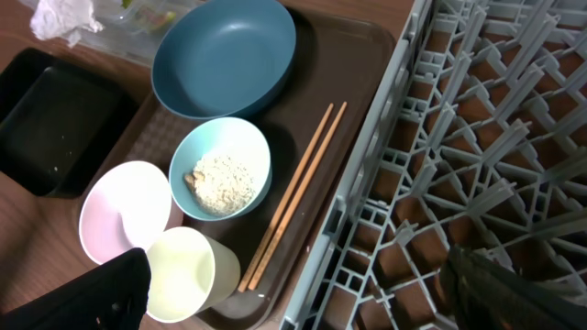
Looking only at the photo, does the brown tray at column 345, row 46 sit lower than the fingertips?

No

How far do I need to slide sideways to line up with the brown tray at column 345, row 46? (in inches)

2.8 in to the right

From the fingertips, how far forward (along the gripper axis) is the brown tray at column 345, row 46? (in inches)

About 14.1 in

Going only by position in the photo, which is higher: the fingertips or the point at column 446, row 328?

The fingertips

